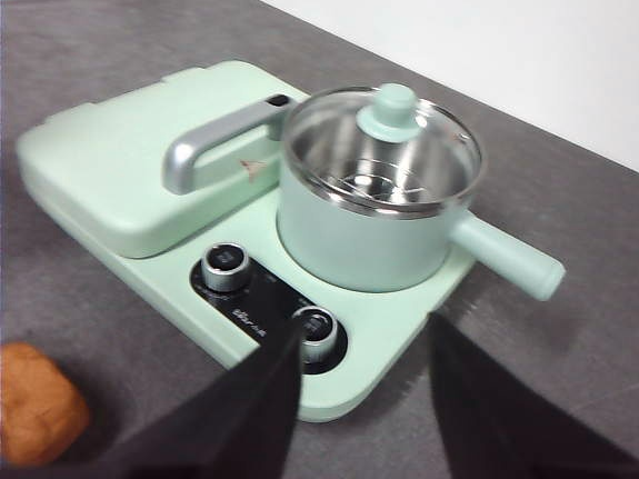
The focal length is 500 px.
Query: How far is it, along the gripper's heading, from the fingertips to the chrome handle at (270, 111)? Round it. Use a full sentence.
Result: Depth-wise, along the approach, the chrome handle at (270, 111) lies in front of the fingers by 33 centimetres.
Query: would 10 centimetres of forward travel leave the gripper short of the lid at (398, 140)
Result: yes
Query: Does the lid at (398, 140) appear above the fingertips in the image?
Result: Yes.
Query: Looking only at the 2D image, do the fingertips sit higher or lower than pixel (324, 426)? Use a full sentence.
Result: The fingertips are higher in the 2D image.
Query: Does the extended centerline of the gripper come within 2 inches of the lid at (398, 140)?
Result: yes
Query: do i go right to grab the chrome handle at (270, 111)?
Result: no
